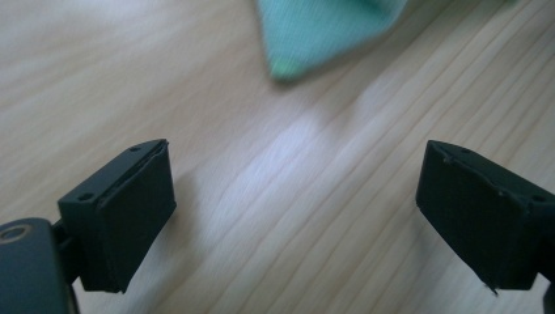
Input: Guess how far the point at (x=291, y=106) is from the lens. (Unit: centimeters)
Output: 12.1 centimeters
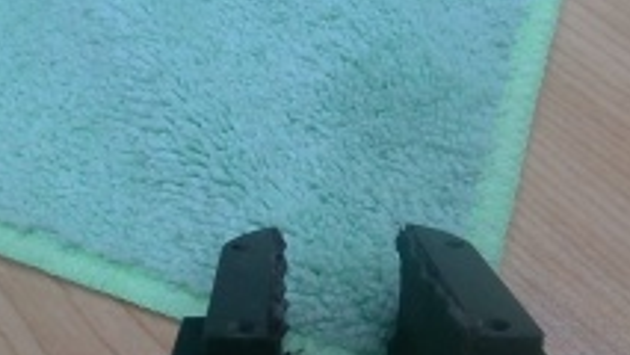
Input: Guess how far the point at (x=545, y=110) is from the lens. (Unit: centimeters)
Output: 13.4 centimeters
